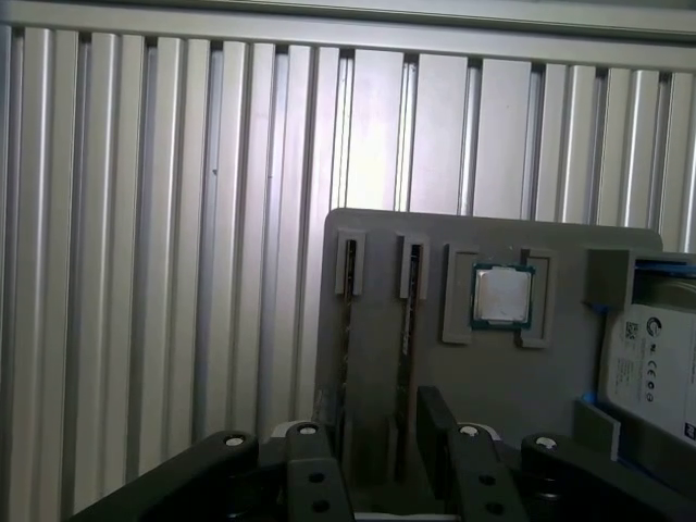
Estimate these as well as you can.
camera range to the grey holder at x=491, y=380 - 0.26 meters
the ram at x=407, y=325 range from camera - 0.25 meters
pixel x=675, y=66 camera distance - 0.26 meters
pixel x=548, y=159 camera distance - 0.26 meters
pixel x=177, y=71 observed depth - 0.26 meters
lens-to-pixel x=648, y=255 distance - 0.22 meters
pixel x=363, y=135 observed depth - 0.26 meters
